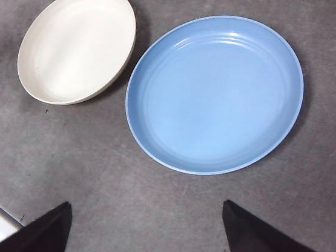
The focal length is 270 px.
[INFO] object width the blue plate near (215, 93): 0.20 m
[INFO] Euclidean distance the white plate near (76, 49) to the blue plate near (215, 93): 0.23 m
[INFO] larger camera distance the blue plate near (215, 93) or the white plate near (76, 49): The white plate
